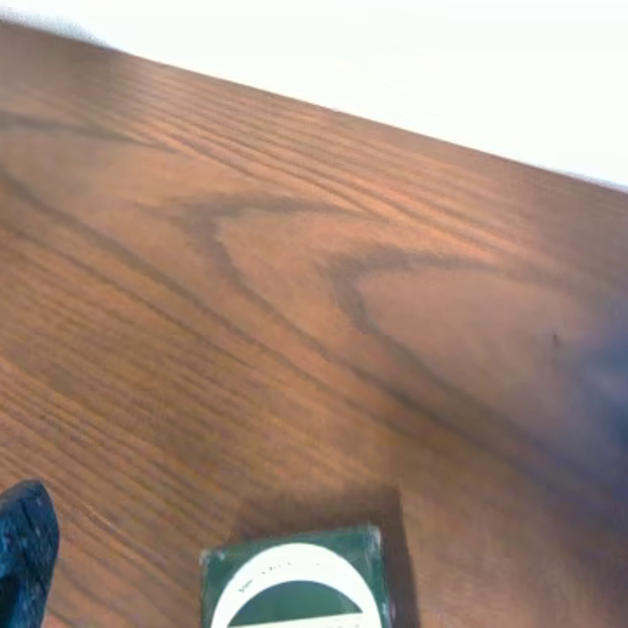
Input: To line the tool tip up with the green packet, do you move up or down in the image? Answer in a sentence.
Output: Pointing the TCP at the green packet means moving it in the image down.
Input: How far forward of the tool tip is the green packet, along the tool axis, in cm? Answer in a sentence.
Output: For the fingertips to be even with the green packet, the arm must advance 6.0 centimetres.
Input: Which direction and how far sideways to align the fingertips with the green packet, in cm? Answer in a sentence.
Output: The left-right offset of the green packet with respect to the end effector is 0.9 centimetres left.
